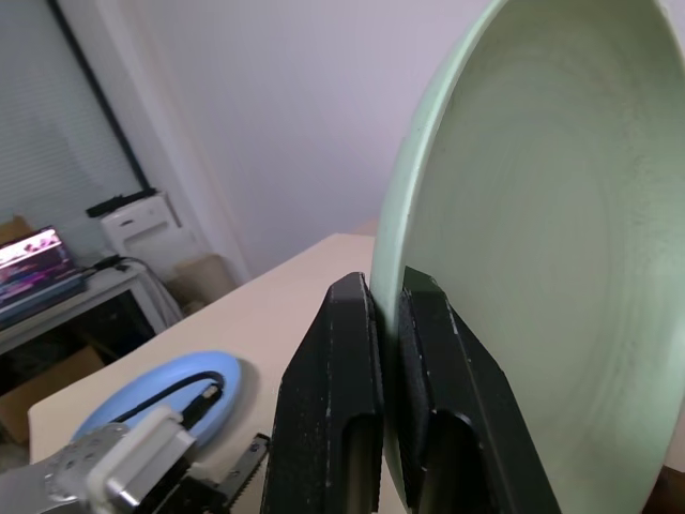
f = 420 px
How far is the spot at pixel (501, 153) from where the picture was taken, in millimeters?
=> The spot at pixel (501, 153) appears at a camera distance of 122 millimetres.
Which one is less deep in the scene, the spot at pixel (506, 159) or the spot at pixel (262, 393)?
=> Between the spot at pixel (506, 159) and the spot at pixel (262, 393), the one more in the foreground is the spot at pixel (506, 159).
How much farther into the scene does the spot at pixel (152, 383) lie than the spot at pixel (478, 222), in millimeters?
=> The front-to-back separation from the spot at pixel (478, 222) back to the spot at pixel (152, 383) is 401 millimetres.
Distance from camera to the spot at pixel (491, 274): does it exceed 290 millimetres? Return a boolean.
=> false
